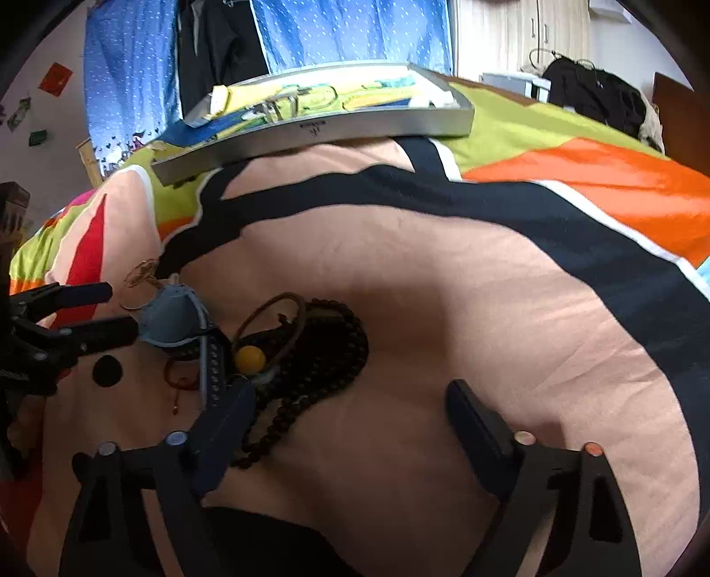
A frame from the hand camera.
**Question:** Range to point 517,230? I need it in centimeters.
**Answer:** Roughly 15 cm.

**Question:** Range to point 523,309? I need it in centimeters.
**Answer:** Roughly 12 cm.

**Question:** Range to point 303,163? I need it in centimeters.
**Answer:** Roughly 23 cm.

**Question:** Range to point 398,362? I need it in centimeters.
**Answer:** Roughly 14 cm.

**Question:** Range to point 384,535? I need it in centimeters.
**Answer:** Roughly 8 cm.

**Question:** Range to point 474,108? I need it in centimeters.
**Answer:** Roughly 20 cm.

